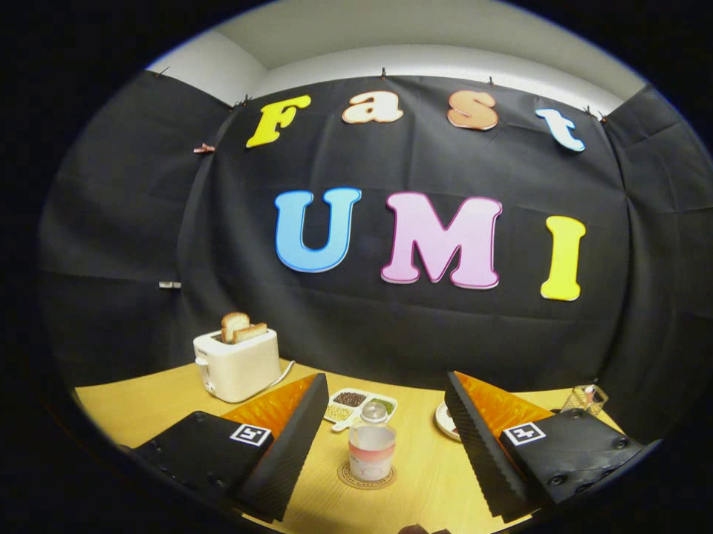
At what distance from the camera does the toaster at pixel [237, 360] appear?
43.7 cm
From the camera, how far is the small plate at pixel [445, 420]?
37.2 cm
how far away is the toaster at pixel [237, 360] from the small plate at pixel [445, 420]
45.5 cm
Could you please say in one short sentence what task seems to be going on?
The gripper seems to be approaching the cup on the table, perhaps to pick it up.
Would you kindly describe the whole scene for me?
A two-fingered gripper with orange and black jaws reaches over a light wooden table that holds a toaster with bread in it, a cup on a round coaster, and a divided dish of food. Behind the table hangs a dark cloth backdrop decorated with colourful letters spelling "Fast UMI". The view is curved and has dark corners, as if seen through a fisheye lens.
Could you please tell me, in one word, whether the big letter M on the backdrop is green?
No.
